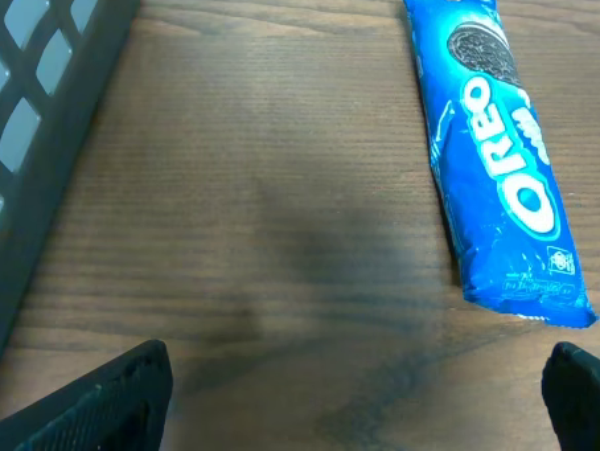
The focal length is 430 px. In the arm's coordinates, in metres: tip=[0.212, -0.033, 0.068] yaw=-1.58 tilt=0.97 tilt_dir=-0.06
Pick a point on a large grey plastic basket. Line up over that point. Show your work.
Large grey plastic basket: pixel (27, 29)
Going straight down, the gripper lands at: (334, 403)
Gap right in the image ~ -0.113 m
Gap up in the image ~ 0.109 m
Image right, in the arm's axes = (cos(yaw), sin(yaw)) = (cos(-1.58), sin(-1.58)) = (-0.009, -1.000)
Image up, in the arm's axes = (-sin(yaw), cos(yaw)) = (1.000, -0.009)
Move = gap right * image right + gap up * image up = -0.113 * (-0.009, -1.000) + 0.109 * (1.000, -0.009) = (0.110, 0.112) m
Target = tip + move = (0.212, -0.033) + (0.110, 0.112) = (0.322, 0.079) m
Distance to move = sqrt(0.110**2 + 0.112**2) = 0.157 m
Lined up before the move (within 0.02 m)? 0.157 >= 0.02, so no
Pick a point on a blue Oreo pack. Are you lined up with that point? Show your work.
Blue Oreo pack: pixel (502, 201)
Going straight down, the gripper lands at: (334, 403)
Gap right in the image ~ 0.066 m
Gap up in the image ~ 0.078 m
Image right, in the arm's axes = (cos(yaw), sin(yaw)) = (cos(-1.58), sin(-1.58)) = (-0.009, -1.000)
Image up, in the arm's axes = (-sin(yaw), cos(yaw)) = (1.000, -0.009)
Move = gap right * image right + gap up * image up = 0.066 * (-0.009, -1.000) + 0.078 * (1.000, -0.009) = (0.077, -0.067) m
Target = tip + move = (0.212, -0.033) + (0.077, -0.067) = (0.289, -0.100) m
Distance to move = sqrt(0.077**2 + (-0.067)**2) = 0.102 m
Lined up (within 0.02 m)? 0.102 >= 0.02, so no
